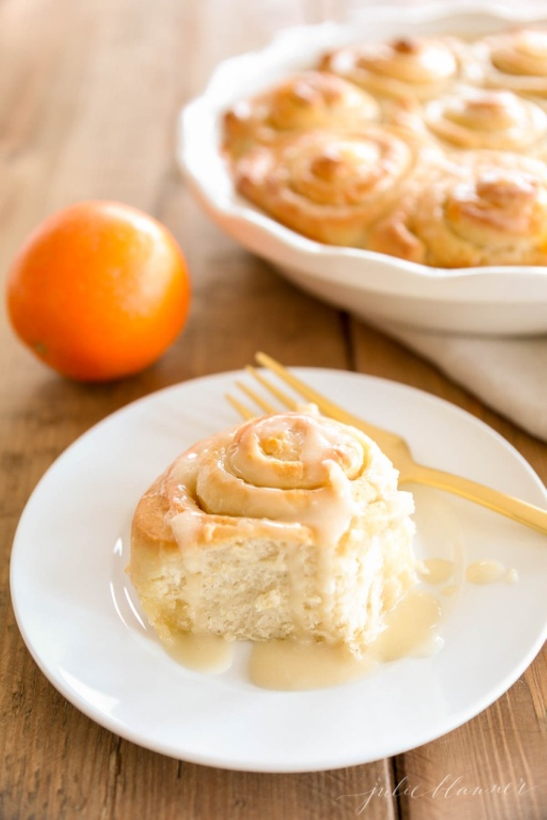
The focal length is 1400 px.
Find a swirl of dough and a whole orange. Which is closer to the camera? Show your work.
Swirl of dough: pixel (276, 535), depth ≈ 43.3 cm
Whole orange: pixel (99, 290), depth ≈ 54.0 cm
Comparison: 43.3 < 54.0
Closer: swirl of dough
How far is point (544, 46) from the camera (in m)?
0.672
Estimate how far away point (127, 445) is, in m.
0.515
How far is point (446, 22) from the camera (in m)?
0.715
